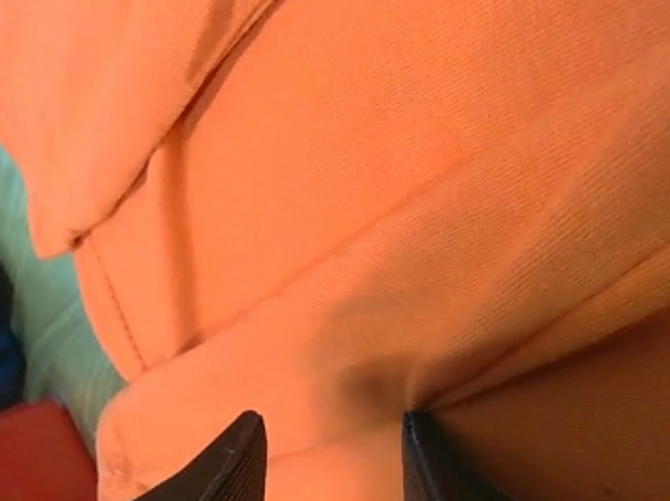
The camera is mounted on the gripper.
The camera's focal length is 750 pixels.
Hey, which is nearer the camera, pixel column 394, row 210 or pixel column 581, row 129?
pixel column 581, row 129
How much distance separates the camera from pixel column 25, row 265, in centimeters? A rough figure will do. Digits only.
38
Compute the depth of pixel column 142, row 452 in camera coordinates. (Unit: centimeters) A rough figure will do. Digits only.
25
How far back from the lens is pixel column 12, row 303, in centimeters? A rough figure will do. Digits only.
44
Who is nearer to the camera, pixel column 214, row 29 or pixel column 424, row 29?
pixel column 424, row 29
